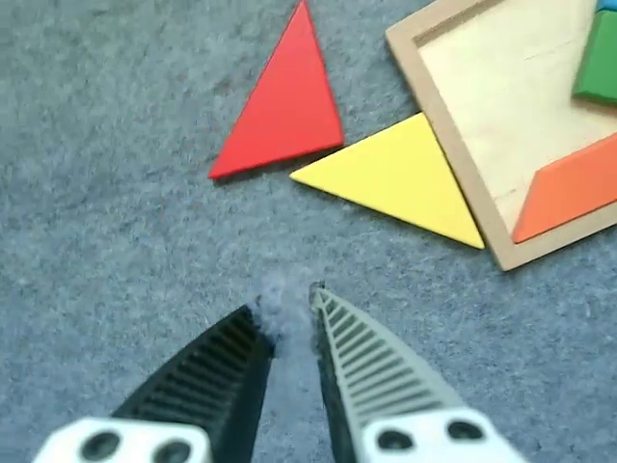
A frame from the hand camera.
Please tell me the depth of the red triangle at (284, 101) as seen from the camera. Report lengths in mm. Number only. 199
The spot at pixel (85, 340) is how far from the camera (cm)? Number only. 24.1
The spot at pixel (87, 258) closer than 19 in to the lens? Yep.
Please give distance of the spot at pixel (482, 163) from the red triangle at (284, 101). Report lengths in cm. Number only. 9.3
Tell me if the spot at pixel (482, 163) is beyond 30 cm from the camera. Nope.
